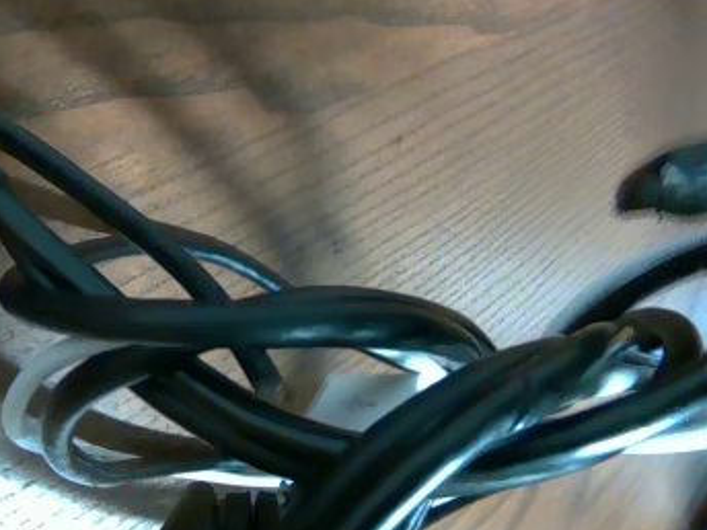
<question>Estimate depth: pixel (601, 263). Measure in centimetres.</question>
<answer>32.0 centimetres</answer>
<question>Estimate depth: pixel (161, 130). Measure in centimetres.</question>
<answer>13.7 centimetres</answer>
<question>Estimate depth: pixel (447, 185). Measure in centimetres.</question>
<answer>22.0 centimetres</answer>
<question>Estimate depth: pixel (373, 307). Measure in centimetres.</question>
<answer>8.9 centimetres</answer>
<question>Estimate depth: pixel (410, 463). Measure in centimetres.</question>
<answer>7.4 centimetres</answer>
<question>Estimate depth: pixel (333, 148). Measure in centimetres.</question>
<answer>17.8 centimetres</answer>
